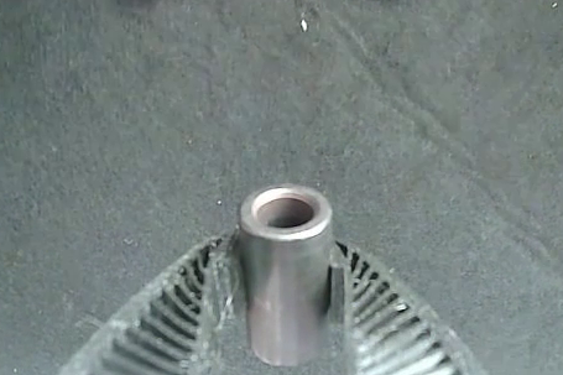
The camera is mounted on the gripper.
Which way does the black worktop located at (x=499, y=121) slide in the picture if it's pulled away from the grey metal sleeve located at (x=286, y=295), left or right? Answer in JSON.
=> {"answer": "right"}
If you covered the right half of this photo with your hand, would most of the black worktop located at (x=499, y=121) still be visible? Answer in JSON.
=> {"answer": "no"}
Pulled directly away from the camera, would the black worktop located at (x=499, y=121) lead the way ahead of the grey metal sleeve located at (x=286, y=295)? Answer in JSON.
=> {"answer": "yes"}
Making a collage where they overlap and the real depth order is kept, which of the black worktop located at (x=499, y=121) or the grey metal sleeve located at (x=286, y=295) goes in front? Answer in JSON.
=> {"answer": "the grey metal sleeve"}
